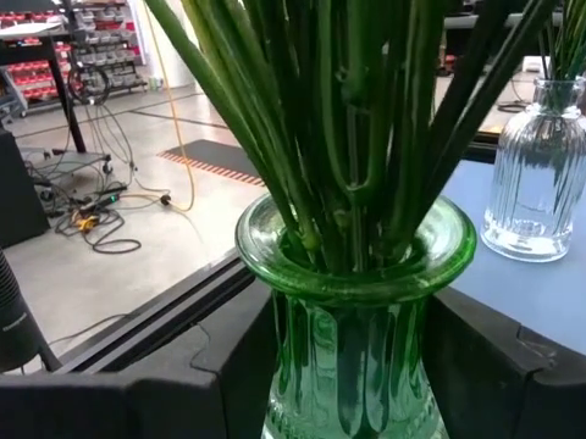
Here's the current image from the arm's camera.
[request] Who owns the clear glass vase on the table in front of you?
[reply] Can't tell from the photo
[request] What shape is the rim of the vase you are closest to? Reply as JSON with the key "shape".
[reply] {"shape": "round"}
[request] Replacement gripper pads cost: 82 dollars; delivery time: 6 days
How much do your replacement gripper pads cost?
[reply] The replacement gripper pads cost 82 dollars.
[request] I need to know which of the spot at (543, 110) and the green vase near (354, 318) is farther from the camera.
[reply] the spot at (543, 110)
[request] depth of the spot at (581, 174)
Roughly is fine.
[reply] 27 centimetres
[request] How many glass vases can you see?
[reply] Two vases
